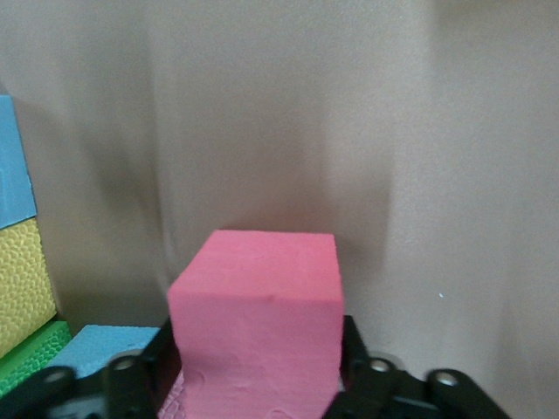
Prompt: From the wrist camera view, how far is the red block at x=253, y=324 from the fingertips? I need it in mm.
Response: 56 millimetres.

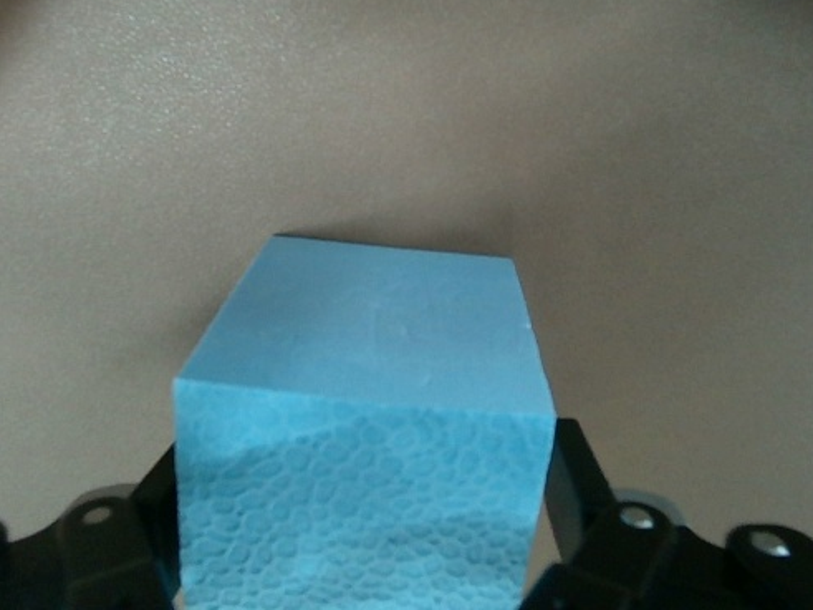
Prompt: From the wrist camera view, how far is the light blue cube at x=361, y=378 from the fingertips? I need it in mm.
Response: 73 millimetres.

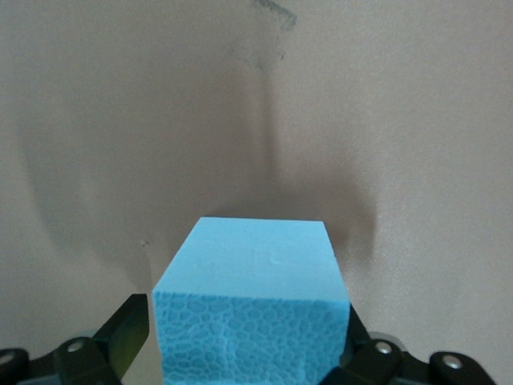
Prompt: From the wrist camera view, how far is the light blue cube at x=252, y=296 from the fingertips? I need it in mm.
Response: 80 millimetres.

